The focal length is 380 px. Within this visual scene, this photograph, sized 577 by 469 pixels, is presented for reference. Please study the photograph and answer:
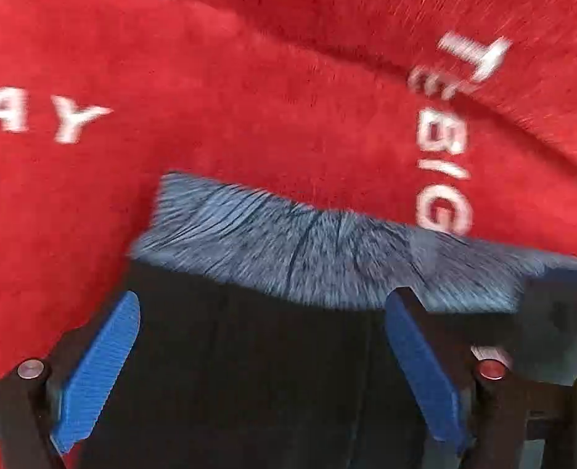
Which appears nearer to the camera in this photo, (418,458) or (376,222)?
(418,458)

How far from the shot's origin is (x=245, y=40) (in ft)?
0.569

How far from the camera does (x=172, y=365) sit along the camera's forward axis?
118 mm

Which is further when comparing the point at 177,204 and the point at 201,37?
the point at 201,37

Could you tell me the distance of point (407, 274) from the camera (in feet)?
0.438

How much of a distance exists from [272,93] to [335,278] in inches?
3.70

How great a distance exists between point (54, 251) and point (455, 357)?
0.452 feet

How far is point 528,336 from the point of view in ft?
0.406

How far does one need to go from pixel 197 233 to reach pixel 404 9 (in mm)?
157

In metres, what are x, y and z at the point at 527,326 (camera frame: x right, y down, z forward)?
(0.094, 0.038, 0.125)

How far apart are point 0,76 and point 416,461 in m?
0.229

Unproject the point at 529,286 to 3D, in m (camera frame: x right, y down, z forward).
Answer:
(0.098, 0.024, 0.132)

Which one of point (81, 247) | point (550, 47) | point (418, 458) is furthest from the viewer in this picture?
point (550, 47)

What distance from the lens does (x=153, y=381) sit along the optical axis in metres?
0.116

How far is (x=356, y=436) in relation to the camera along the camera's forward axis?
0.358 ft

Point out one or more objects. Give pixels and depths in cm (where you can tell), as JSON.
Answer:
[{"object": "grey-blue band", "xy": [320, 256]}, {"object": "red blanket", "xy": [12, 201], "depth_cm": 12.1}, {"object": "dark pants", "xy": [258, 386], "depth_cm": 11.6}]

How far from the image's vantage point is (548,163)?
0.635 feet

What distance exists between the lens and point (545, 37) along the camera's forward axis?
5.86 inches
